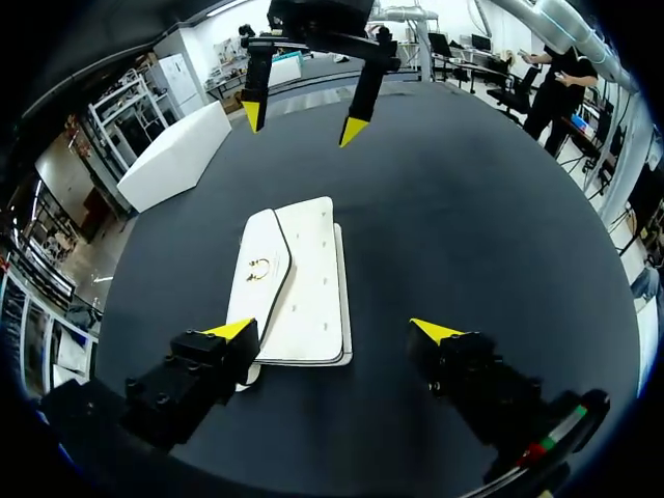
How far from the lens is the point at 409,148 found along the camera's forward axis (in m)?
0.415

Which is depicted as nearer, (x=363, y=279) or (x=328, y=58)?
(x=363, y=279)

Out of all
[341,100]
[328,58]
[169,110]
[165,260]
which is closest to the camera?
[165,260]

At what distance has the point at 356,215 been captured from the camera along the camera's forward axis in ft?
1.097

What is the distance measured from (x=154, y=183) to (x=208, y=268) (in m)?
0.403

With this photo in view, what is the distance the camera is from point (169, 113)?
111.58 inches

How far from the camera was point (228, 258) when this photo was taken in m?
0.335

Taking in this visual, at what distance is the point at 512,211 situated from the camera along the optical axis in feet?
0.921

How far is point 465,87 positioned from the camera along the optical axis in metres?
2.122

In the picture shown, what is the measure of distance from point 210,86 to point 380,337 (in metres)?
6.044

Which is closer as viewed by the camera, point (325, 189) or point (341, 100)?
point (325, 189)

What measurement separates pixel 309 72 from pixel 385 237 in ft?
5.230

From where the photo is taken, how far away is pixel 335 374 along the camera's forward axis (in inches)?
8.39

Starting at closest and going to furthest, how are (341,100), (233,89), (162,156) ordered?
1. (162,156)
2. (341,100)
3. (233,89)

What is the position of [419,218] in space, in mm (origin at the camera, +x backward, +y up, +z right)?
(-309, 43, 132)

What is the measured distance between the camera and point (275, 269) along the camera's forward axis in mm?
230

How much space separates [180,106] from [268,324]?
513.5 cm

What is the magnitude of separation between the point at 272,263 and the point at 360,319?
119 mm

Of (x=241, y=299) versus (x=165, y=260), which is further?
(x=165, y=260)

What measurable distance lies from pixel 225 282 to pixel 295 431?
0.768 feet

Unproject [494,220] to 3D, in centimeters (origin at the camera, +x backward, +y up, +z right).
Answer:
(-27.9, 4.3, 26.0)

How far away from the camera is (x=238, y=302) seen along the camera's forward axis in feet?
0.723

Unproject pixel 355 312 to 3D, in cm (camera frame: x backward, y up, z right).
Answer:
(-25.0, -7.8, 2.8)
